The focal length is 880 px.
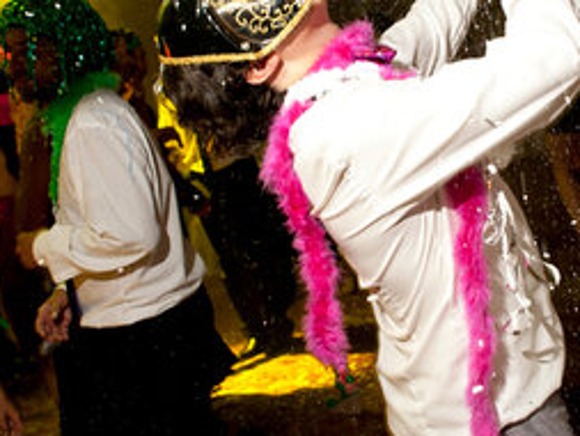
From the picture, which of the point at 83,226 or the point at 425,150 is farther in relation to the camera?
the point at 83,226

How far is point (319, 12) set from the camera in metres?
1.96

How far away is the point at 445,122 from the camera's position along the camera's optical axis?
1618mm

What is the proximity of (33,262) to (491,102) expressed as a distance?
2.19m

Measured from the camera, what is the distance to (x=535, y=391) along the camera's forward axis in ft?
6.25

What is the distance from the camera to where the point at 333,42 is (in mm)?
1930

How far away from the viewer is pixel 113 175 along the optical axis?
9.43 ft

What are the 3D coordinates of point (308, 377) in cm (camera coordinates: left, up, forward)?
(-14, -97, 566)

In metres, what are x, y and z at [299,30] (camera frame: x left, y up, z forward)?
(-0.02, 0.42, 1.94)

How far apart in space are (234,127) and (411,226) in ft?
1.61

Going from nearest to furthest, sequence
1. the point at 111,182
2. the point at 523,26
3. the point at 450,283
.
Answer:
the point at 523,26 < the point at 450,283 < the point at 111,182

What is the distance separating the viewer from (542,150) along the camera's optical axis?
10.9 metres

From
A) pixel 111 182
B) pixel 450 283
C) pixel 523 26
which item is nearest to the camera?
pixel 523 26

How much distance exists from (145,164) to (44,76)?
21.0 inches

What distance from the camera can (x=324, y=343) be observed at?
2.34 meters

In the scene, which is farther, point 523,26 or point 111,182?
point 111,182

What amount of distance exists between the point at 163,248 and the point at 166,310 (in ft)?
0.69

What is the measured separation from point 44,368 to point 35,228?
331 cm

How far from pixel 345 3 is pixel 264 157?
9.54m

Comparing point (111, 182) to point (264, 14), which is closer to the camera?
point (264, 14)

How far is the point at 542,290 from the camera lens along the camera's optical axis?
2002 millimetres

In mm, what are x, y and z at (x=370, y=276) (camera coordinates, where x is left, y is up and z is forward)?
(-174, -121, 1887)

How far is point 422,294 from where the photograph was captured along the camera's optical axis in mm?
1873
